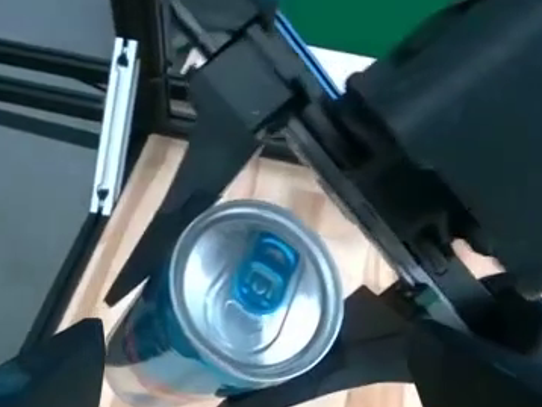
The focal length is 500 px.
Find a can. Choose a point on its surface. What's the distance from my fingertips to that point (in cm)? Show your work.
Where the fingertips would meet: pixel (272, 347), depth ≈ 10.9 cm
Can: pixel (227, 327), depth ≈ 12.8 cm
Ahead = object depth - fingertip depth = 12.8 - 10.9 = 1.9 cm
Right of the fingertips ≈ -1.0 cm
Down from the fingertips ≈ -0.2 cm
Straight-line distance = √(ahead² + right² + down²) = √(1.9² + (-1.0)² + (-0.2)²) = 2.2 cm
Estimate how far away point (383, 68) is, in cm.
12.4
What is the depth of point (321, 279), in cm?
13.5
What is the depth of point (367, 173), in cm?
14.3
